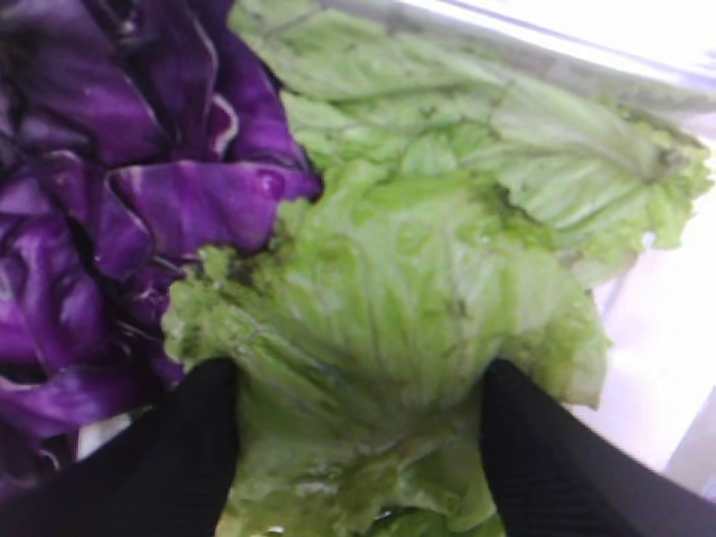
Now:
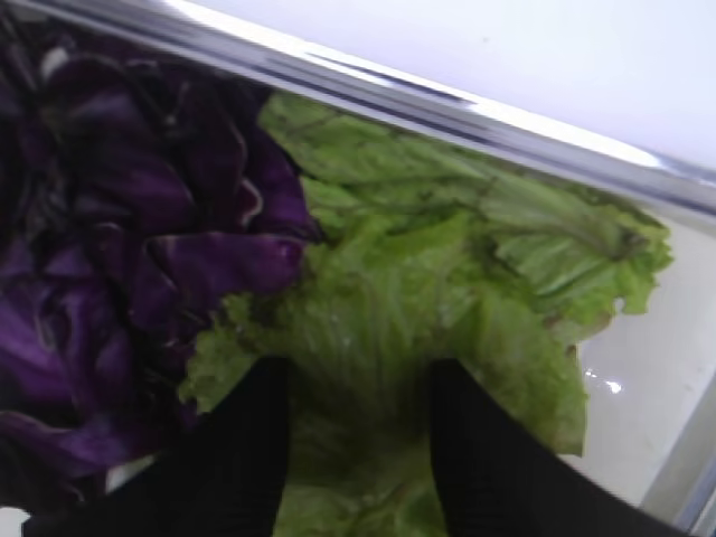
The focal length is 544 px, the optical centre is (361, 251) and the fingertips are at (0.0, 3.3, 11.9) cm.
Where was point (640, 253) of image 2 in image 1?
[676, 177]
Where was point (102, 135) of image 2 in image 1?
[45, 42]
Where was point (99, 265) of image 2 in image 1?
[57, 202]
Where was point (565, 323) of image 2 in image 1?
[586, 264]
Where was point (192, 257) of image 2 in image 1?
[162, 193]
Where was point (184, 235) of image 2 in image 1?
[151, 166]
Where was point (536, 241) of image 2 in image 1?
[557, 166]
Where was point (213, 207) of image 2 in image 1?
[182, 131]
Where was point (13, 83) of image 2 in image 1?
out of view
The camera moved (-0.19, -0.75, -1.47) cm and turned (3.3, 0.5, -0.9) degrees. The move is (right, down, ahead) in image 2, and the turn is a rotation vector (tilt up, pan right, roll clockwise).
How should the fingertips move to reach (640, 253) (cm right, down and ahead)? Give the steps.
Same point in image 1: (676, 177)
Lens distortion: small
Corrected for the turn = (676, 177) rotated by (-3.3, -0.5, 0.9) degrees = (669, 214)
Disparity in y = 214 − 253 = -39 px
Pixels from centre = 214 − 251 = -37 px
Depth = (focal length × move down − pixels from centre × move ahead) ÷ disparity = (544 × (-0.75) − (-37) × (-1.47)) ÷ (-39) = (-408 − 54.39) ÷ (-39) = -462.39 ÷ (-39) = 11.9 cm
Right of the camera = (x − centre x) × depth ÷ focal length = (640 − 361) × 11.9 ÷ 544 = 6.1 cm
Down from the camera = (y − centre y) × depth ÷ focal length = (253 − 251) × 11.9 ÷ 544 = 0.0 cm
From the fingertips = (right, down, depth) − fingertips = (6.1, 0.0, 11.9) − (0.0, 3.3, 11.9) = (6.1, -3.3, 0.0) cm
Between the fingers? no
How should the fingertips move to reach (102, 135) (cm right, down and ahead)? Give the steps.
Same point in image 1: (45, 42)
Lens distortion: small
Corrected for the turn = (45, 42) rotated by (-3.3, -0.5, 0.9) degrees = (48, 71)
Disparity in y = 71 − 135 = -64 px
Pixels from centre = 71 − 251 = -180 px
Depth = (focal length × move down − pixels from centre × move ahead) ÷ disparity = (544 × (-0.75) − (-180) × (-1.47)) ÷ (-64) = (-408 − 264.6) ÷ (-64) = -672.6 ÷ (-64) = 10.5 cm
Right of the camera = (x − centre x) × depth ÷ focal length = (102 − 361) × 10.5 ÷ 544 = -5.0 cm
Down from the camera = (y − centre y) × depth ÷ focal length = (135 − 251) × 10.5 ÷ 544 = -2.2 cm
From the fingertips = (right, down, depth) − fingertips = (-5.0, -2.2, 10.5) − (0.0, 3.3, 11.9) = (-5.0, -5.5, -1.4) cm
Between the fingers? no
